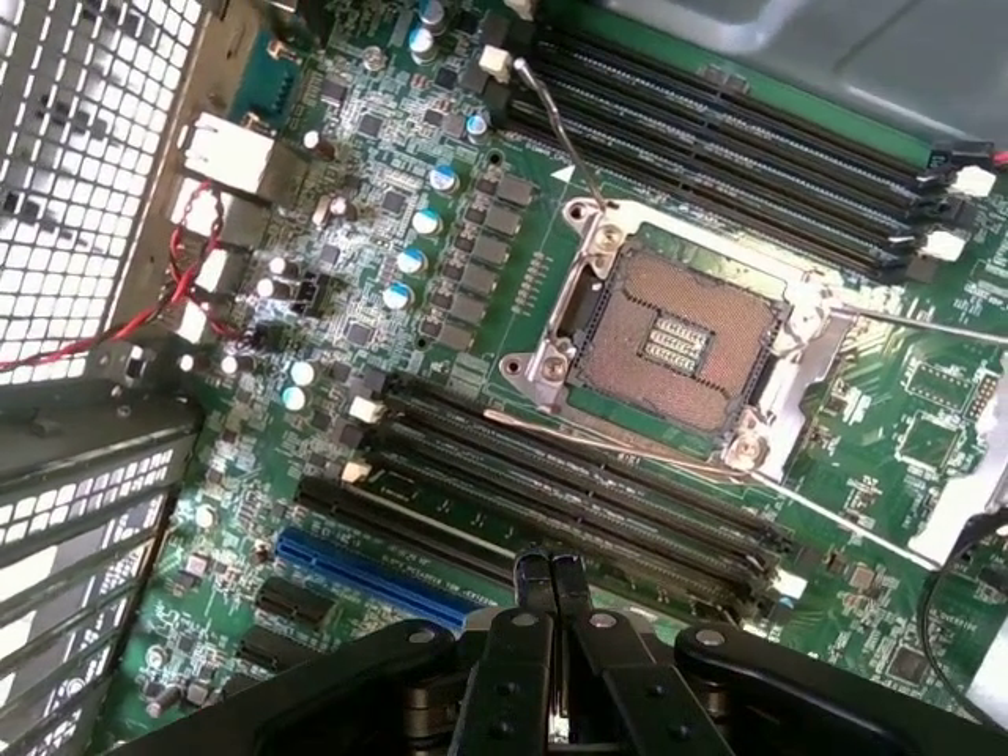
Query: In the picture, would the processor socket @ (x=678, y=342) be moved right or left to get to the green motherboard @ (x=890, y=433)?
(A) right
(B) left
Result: (A) right
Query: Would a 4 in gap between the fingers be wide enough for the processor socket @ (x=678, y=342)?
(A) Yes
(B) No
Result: (A) Yes
